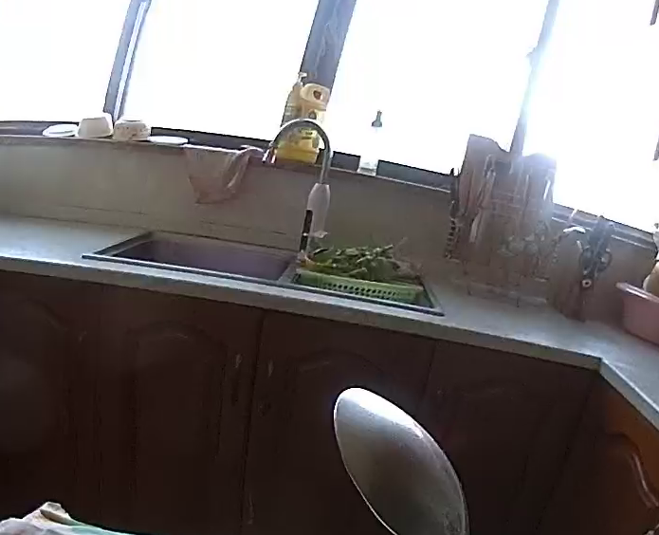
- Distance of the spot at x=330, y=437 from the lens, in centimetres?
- 121.1 centimetres
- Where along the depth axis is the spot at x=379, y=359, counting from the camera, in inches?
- 46.3 inches
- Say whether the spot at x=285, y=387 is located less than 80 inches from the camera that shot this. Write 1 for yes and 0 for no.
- 1
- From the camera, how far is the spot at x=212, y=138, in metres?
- 1.838 metres
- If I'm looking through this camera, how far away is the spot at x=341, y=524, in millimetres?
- 1246 millimetres
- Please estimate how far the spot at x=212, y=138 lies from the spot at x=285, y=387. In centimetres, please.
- 96.8 centimetres
